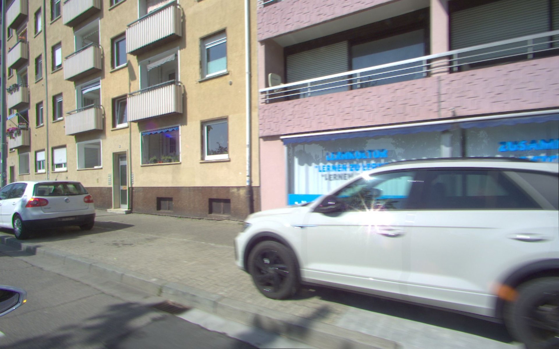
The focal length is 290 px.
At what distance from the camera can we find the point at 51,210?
747 cm

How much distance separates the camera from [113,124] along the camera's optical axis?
13.3 metres

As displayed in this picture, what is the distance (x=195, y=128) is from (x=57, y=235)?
5.08 m

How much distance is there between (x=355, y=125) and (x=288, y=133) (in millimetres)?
1855

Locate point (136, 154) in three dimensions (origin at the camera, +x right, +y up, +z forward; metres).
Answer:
(-6.19, 1.04, 12.31)

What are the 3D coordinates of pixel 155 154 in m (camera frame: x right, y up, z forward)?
(-5.62, 1.09, 12.94)

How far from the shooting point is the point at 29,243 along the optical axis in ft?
21.9

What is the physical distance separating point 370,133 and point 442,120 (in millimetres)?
1537

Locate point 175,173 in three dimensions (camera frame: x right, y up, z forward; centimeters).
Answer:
(-396, 23, 1090)

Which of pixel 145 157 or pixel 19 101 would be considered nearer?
pixel 145 157

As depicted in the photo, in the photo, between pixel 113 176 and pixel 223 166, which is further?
pixel 113 176

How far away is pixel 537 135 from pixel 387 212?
17.4 feet

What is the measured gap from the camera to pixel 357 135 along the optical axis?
7053mm

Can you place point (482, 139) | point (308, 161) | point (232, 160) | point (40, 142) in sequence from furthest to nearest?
point (40, 142) > point (232, 160) > point (308, 161) > point (482, 139)

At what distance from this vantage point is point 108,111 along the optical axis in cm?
1348

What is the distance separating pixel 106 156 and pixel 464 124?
562 inches

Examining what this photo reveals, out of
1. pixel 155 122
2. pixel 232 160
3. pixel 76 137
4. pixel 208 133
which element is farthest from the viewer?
pixel 76 137

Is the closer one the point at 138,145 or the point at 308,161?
the point at 308,161

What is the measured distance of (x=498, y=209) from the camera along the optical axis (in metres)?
2.33

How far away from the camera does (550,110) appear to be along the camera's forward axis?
550 cm

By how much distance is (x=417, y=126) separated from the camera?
21.0 feet

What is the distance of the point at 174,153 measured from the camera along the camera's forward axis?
12968mm

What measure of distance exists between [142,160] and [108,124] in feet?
10.4
